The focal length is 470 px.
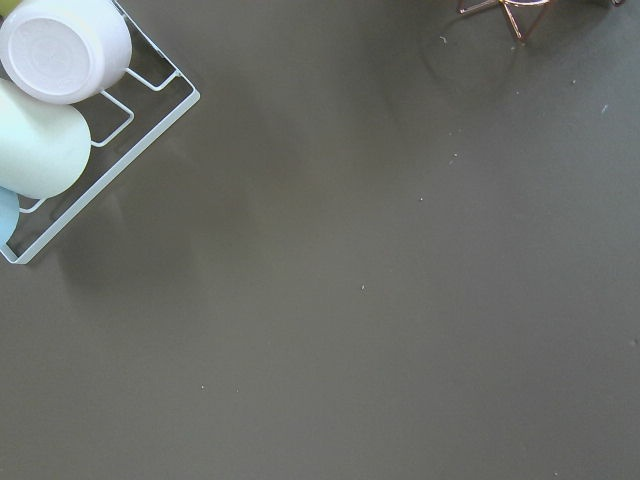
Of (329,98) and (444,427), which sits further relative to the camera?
(329,98)

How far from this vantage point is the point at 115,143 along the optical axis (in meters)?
0.428

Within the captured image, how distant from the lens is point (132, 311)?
413 mm

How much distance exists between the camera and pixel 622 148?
1.290 ft

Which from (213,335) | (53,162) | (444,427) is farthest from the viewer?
(213,335)

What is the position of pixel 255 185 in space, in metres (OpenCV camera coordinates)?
(-0.058, -0.051, 0.415)

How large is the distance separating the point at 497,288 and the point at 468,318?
1.37 inches

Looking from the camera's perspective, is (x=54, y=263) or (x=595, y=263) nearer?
(x=595, y=263)

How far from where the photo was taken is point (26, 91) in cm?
28.2

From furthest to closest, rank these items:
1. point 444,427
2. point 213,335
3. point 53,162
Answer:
point 213,335, point 444,427, point 53,162

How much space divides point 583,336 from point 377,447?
191mm

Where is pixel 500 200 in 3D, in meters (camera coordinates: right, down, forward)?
(0.153, -0.036, 0.396)

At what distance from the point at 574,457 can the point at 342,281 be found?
233 mm

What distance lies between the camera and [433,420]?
15.01 inches

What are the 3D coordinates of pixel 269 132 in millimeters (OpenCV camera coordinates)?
(-46, -99, 420)

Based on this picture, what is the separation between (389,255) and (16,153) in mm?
281

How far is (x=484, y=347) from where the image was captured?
0.384 m

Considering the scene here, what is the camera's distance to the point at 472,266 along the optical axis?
15.41 inches

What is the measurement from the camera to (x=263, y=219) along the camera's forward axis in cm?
41.1

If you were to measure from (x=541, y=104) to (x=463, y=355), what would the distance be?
226 millimetres

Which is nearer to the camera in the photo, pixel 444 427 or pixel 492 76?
pixel 444 427

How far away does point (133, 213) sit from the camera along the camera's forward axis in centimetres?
42.2

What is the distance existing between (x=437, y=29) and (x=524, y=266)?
0.223m
